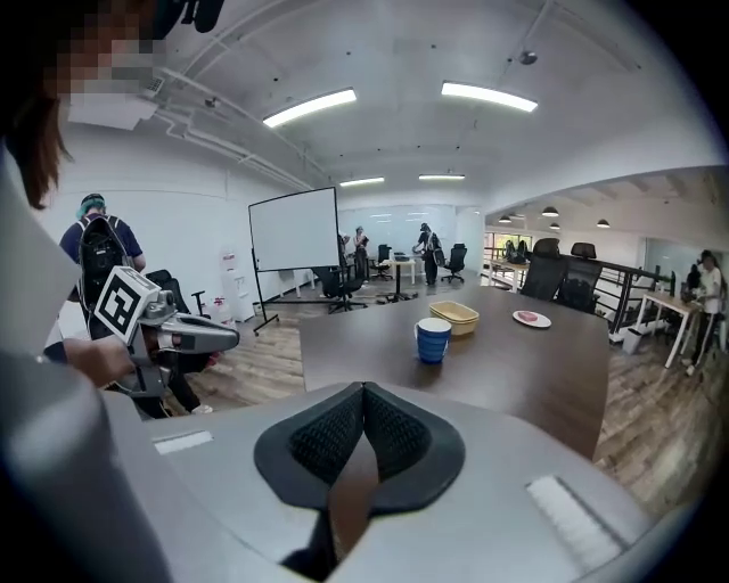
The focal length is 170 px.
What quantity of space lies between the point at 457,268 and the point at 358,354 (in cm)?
512.5

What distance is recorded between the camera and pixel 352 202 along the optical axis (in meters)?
5.663

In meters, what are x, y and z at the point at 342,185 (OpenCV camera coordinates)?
(-0.648, -3.150, 4.561)

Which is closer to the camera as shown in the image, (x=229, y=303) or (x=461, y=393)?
(x=461, y=393)

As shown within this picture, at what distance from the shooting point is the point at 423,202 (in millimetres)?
5390

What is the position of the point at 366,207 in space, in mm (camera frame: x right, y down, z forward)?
(63, -2967, 5685)

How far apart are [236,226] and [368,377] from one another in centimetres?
359.8

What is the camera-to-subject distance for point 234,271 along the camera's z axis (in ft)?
8.078

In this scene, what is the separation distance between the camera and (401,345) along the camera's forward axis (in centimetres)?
49.1

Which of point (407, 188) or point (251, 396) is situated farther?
point (407, 188)

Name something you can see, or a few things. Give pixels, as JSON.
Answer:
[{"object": "container", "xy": [455, 317]}]

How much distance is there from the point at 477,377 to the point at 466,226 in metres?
6.535

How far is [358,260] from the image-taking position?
16.707 ft

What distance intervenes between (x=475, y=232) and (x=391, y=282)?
365.4 centimetres

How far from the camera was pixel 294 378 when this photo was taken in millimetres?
1399

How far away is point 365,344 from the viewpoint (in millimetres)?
510

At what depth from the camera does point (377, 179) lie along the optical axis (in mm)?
4410

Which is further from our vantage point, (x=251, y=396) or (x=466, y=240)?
(x=466, y=240)
